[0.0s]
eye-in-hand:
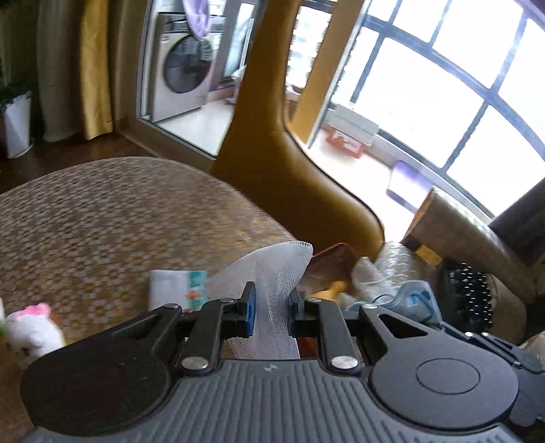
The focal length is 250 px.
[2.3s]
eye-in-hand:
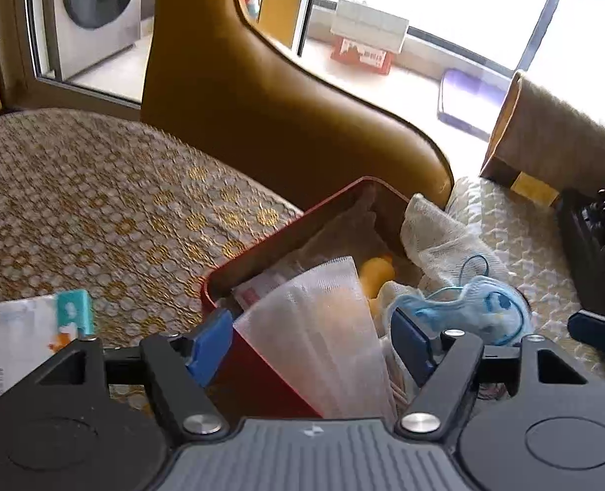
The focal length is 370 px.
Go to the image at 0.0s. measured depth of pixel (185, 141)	126.6 centimeters.
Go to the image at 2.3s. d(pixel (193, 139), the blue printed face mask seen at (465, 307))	60.7 centimeters.
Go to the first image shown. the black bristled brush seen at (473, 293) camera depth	46.4 centimeters.
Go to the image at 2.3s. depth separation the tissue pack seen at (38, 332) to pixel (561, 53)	142.0 centimeters.
